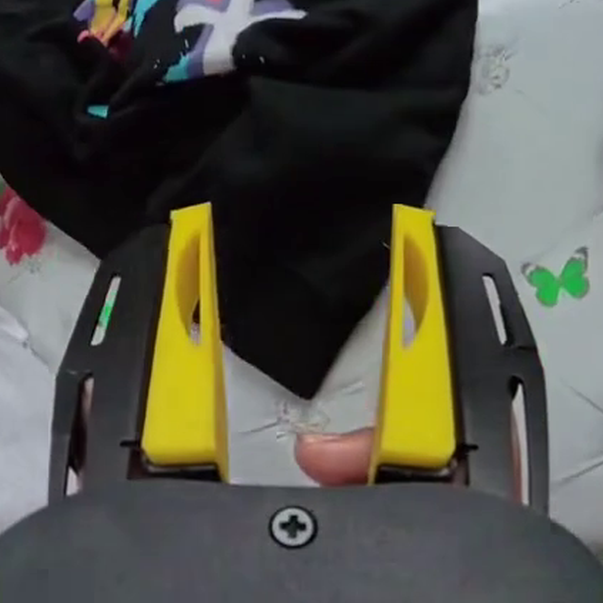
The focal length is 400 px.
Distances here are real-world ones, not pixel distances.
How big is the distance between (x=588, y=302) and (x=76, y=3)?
1.882 ft

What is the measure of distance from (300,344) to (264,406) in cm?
4.9

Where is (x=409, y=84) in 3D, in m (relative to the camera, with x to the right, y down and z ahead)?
(0.067, -0.125, 0.209)

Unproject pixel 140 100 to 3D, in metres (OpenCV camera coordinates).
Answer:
(-0.119, -0.144, 0.252)

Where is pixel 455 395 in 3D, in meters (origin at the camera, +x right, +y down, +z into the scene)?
(0.029, 0.018, 0.073)

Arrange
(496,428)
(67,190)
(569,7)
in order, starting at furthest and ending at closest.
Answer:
(67,190)
(569,7)
(496,428)

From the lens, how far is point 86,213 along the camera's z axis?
0.298m

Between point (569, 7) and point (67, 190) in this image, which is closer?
point (569, 7)

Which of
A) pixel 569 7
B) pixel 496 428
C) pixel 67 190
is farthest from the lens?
pixel 67 190

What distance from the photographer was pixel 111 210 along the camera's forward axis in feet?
0.950

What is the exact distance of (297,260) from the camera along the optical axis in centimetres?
23.3

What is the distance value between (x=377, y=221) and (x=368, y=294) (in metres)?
0.041

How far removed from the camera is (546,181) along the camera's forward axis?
197mm

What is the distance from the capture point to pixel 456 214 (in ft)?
0.705

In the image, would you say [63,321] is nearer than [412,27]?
No

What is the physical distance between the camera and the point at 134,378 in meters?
0.074

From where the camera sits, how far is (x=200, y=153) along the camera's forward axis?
0.843ft

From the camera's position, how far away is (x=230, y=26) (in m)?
0.236

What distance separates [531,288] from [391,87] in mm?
141

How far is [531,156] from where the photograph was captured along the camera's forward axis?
0.199m

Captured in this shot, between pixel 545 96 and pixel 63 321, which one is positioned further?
pixel 63 321

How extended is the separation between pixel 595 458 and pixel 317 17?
318 millimetres
